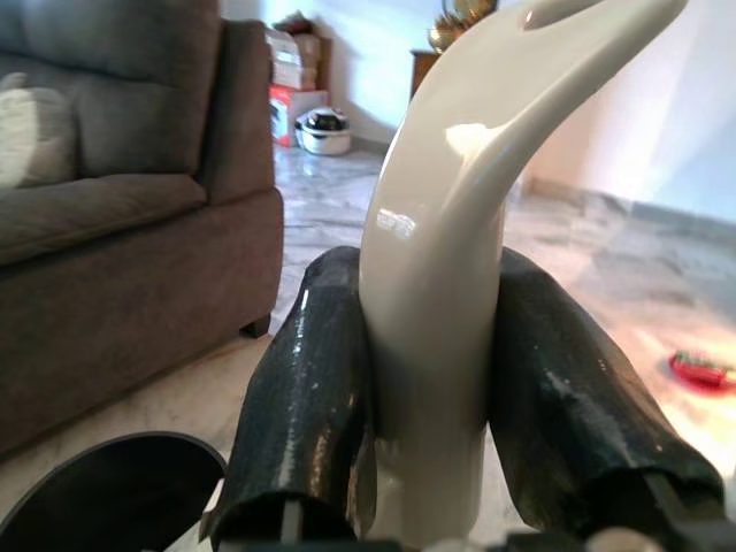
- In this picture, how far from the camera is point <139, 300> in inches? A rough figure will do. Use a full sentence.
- The range from the camera to point <139, 300> is 36 in.
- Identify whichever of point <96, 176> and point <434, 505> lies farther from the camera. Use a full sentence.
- Checking point <96, 176> against point <434, 505>, the farther from the camera turns out to be point <96, 176>.
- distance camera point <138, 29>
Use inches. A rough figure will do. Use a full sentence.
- The camera is separated from point <138, 29> by 33 in.
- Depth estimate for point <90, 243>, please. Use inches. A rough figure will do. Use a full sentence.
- In this image, the depth of point <90, 243> is roughly 33 in.
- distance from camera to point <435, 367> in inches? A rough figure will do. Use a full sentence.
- The distance from the camera to point <435, 367> comes out to 3 in.
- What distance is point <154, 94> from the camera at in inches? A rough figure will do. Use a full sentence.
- The distance from the camera to point <154, 94> is 34 in.
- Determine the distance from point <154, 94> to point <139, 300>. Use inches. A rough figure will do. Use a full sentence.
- The segment joining point <154, 94> and point <139, 300> has a length of 16 in.
